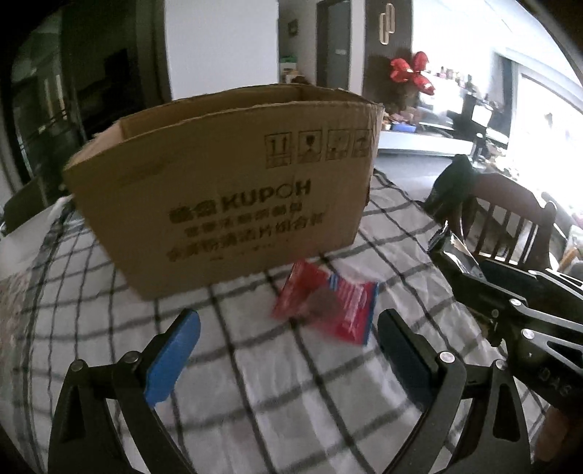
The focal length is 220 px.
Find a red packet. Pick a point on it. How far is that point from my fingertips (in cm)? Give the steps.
Where the fingertips would meet: at (288, 306), depth ~ 13.1 cm
Red packet: at (339, 306), depth ~ 16.8 cm
Ahead = object depth - fingertip depth = 16.8 - 13.1 = 3.7 cm
Right of the fingertips ~ 3.9 cm
Down from the fingertips ~ 1.1 cm
Distance = sqrt(ahead**2 + right**2 + down**2) = sqrt(3.7**2 + 3.9**2 + 1.1**2) = 5.5 cm
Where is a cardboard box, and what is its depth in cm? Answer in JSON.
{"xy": [205, 190], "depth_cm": 13.2}
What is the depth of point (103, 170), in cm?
9.3
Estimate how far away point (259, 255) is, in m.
0.20
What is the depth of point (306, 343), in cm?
16.5
